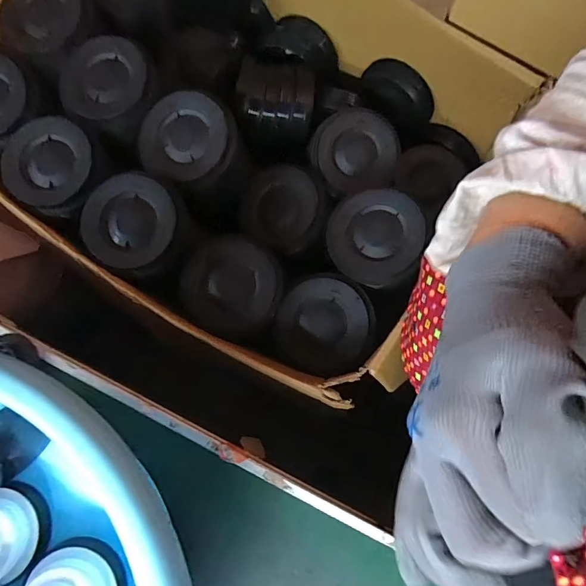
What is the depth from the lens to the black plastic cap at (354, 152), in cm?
55.5
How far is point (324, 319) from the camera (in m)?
0.47
